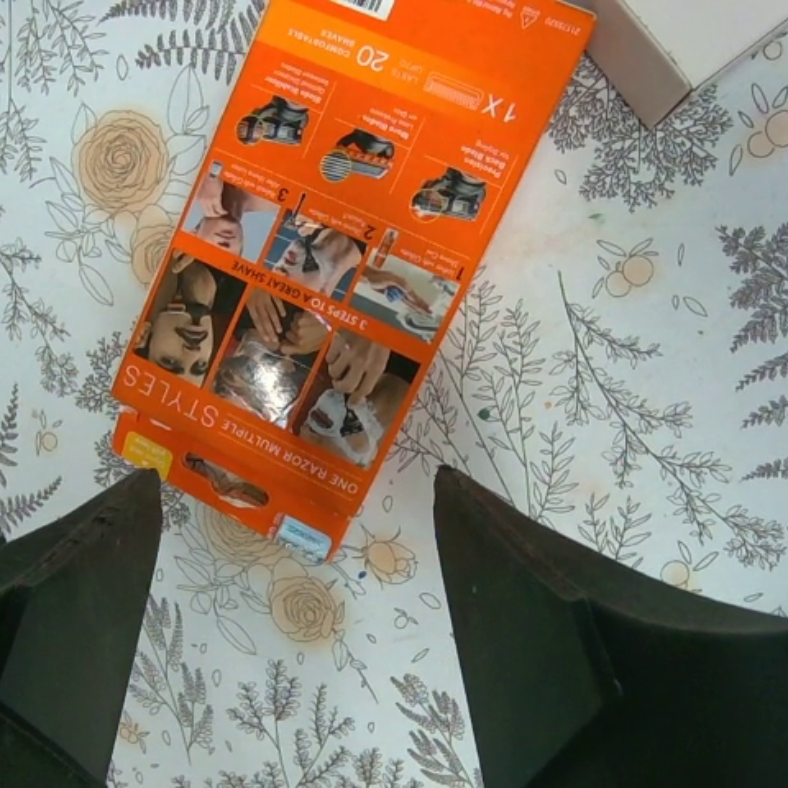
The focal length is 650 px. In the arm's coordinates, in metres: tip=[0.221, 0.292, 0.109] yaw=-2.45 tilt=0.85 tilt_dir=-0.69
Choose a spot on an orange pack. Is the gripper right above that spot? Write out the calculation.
Orange pack: pixel (384, 122)
Spot straight below the gripper: (340, 449)
Error right in the image ≈ 0.014 m
Error up in the image ≈ 0.105 m
Image right, in the arm's axes = (cos(yaw), sin(yaw)) = (cos(-2.45), sin(-2.45)) = (-0.770, -0.638)
Image up, in the arm's axes = (-sin(yaw), cos(yaw)) = (0.638, -0.770)
Move = error right × image right + error up × image up = 0.014 × (-0.770, -0.638) + 0.105 × (0.638, -0.770) = (0.056, -0.090) m
Target = tip + move = (0.221, 0.292) + (0.056, -0.090) = (0.277, 0.202) m
Distance to move = √(0.056² + (-0.090)²) = 0.106 m
Lined up (within 0.02 m)? 0.106 ≥ 0.02, so no
